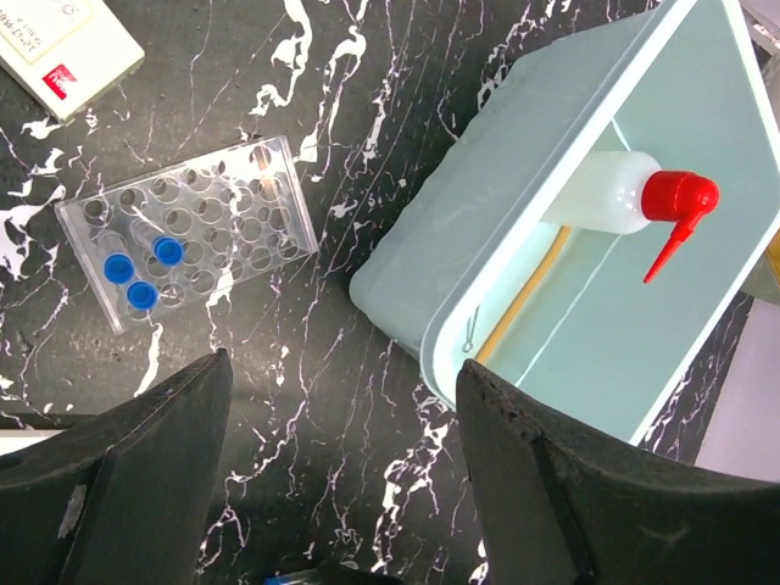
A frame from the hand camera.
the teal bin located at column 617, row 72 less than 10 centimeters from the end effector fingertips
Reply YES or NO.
NO
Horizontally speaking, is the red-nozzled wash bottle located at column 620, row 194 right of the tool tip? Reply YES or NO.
YES
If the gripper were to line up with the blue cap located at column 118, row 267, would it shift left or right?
For alignment with the blue cap located at column 118, row 267, the direction of travel is left.
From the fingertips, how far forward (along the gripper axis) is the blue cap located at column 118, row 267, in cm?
Counting only the direction the gripper points, the blue cap located at column 118, row 267 is ahead of the jaw tips by 8.2 centimeters.
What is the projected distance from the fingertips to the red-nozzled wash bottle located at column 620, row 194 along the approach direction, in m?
The fingertips would draw even with the red-nozzled wash bottle located at column 620, row 194 after a forward move of 0.204 meters.
